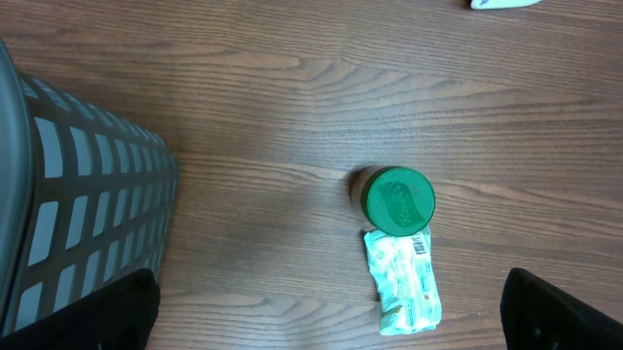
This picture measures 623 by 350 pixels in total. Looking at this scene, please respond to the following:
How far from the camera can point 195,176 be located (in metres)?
0.37

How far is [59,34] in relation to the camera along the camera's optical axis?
13.93 inches

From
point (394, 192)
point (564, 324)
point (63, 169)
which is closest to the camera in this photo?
point (564, 324)

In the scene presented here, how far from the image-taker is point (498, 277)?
1.277 ft

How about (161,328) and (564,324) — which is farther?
(161,328)

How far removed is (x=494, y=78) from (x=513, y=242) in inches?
7.99

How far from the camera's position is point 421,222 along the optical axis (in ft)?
0.97

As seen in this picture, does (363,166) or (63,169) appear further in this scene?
(363,166)

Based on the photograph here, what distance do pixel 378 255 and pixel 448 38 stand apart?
0.884ft

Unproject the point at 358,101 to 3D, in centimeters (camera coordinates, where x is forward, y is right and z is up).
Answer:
(37.3, 5.4, 8.7)

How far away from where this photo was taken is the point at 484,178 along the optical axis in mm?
383

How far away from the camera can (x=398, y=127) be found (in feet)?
1.23

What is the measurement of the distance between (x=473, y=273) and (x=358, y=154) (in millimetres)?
206

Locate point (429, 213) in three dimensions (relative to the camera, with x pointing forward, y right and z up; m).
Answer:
(0.295, 0.109, -0.035)

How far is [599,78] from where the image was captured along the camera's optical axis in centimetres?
38.6

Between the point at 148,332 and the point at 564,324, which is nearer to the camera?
the point at 564,324

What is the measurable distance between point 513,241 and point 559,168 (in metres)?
0.11

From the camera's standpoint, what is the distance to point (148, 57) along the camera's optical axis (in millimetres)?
359

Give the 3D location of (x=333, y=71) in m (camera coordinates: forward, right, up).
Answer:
(0.370, 0.024, 0.122)

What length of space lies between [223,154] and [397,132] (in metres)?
0.21

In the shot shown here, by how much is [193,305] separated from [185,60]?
0.29 m

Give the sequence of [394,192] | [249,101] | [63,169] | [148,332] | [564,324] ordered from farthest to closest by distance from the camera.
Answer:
[249,101] > [394,192] > [63,169] > [148,332] > [564,324]

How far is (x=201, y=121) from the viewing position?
0.36 meters
